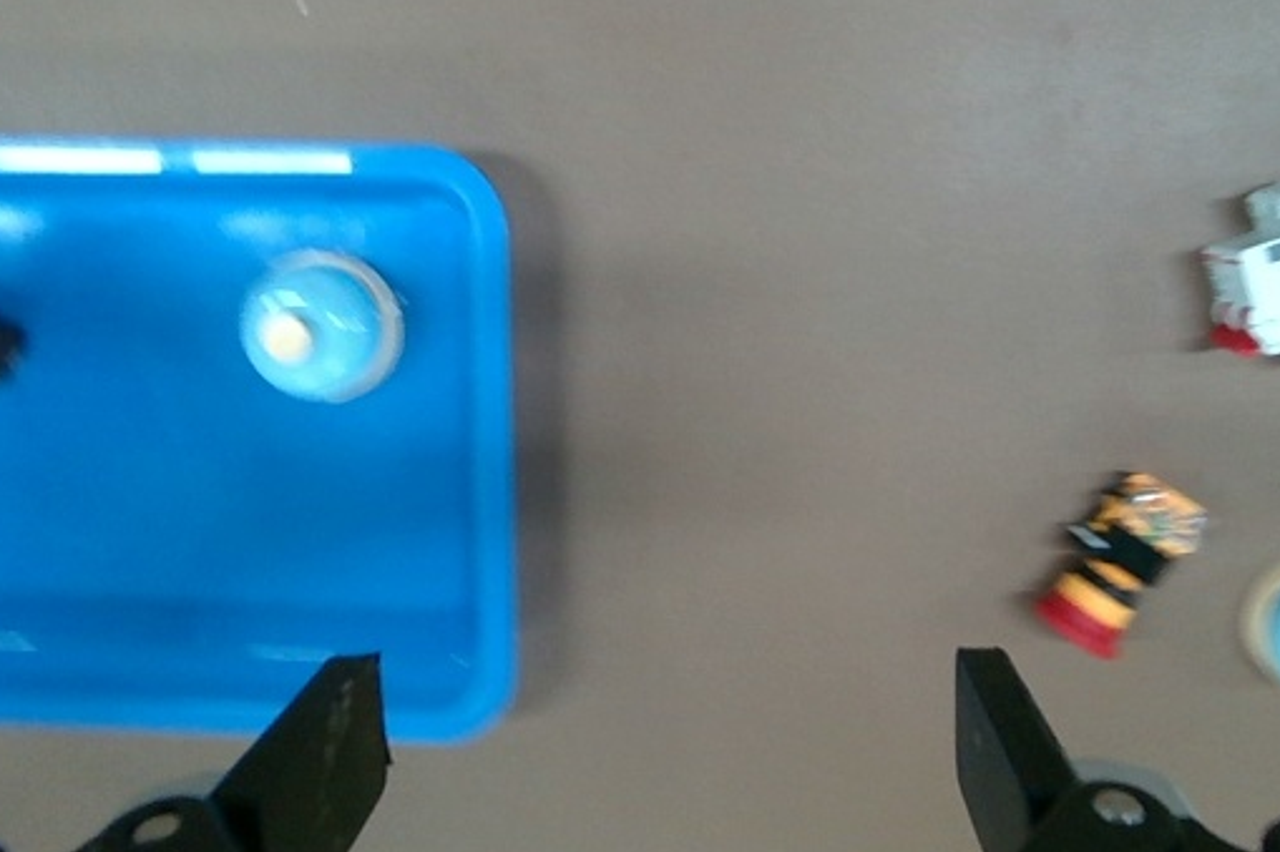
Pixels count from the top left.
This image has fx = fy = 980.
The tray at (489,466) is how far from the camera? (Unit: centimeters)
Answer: It's 41.3 centimeters away.
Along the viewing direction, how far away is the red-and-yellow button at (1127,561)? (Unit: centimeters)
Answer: Approximately 40.6 centimeters.
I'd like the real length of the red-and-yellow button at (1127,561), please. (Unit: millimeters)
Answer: It measures roughly 77 millimeters.
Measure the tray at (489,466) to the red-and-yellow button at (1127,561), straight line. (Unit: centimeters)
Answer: Looks like 27.2 centimeters.
